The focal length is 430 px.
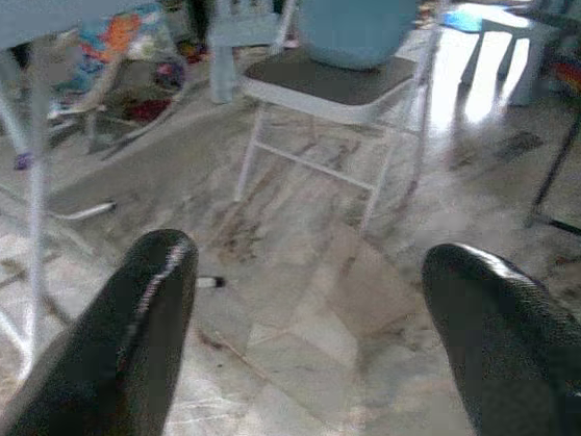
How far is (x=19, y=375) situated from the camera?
853 millimetres

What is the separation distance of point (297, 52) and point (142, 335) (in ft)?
3.587

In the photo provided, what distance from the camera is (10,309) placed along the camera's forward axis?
969 millimetres

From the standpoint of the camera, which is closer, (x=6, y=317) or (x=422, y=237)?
(x=6, y=317)

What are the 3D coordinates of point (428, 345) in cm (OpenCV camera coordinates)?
(28.7, 26.7, 87.5)

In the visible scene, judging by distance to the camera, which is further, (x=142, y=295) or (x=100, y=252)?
(x=100, y=252)

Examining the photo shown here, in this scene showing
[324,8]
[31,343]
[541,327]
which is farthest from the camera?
[324,8]

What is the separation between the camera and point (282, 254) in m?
1.080

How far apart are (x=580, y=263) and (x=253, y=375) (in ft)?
2.711

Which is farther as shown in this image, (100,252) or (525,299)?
(100,252)

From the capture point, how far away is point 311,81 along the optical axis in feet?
3.051

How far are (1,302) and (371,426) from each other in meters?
0.883

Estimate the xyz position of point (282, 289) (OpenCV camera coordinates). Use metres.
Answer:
(-0.019, 0.171, 0.997)

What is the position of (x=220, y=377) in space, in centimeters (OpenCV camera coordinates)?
(-14.3, 32.4, 84.8)

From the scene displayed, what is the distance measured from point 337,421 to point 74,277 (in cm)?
72.2

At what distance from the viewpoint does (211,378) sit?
847 millimetres

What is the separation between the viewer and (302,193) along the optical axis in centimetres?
126.1

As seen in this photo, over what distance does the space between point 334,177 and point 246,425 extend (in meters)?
0.770

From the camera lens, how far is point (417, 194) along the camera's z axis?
124.1 centimetres

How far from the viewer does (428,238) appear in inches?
43.29

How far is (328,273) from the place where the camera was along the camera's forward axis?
3.369 ft

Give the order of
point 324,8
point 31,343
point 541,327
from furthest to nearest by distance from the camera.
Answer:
point 324,8 > point 31,343 > point 541,327

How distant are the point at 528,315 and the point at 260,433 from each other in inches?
31.76
